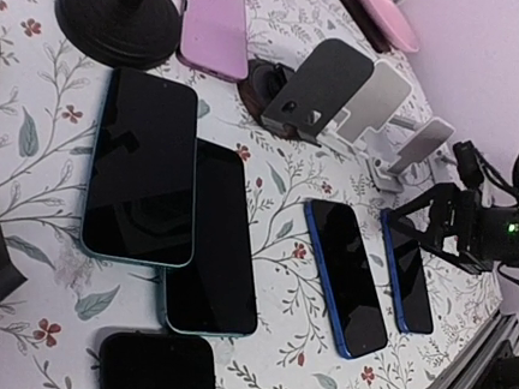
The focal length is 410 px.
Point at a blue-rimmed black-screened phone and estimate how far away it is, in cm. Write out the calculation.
Position in the image: (332, 225)
Edges: (326, 200), (365, 353)
Size in pixels = sqrt((365 - 326)^2 + (353 - 200)^2) = 158 px
Real size: about 14.6 cm
Distance = focal length * real size / size in pixels = 410 * 14.6 / 158 = 37.9 cm
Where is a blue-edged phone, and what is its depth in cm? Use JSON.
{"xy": [139, 197], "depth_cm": 24.3}
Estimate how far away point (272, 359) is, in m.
0.28
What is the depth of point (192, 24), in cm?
34.1
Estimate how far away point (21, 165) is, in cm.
20.6
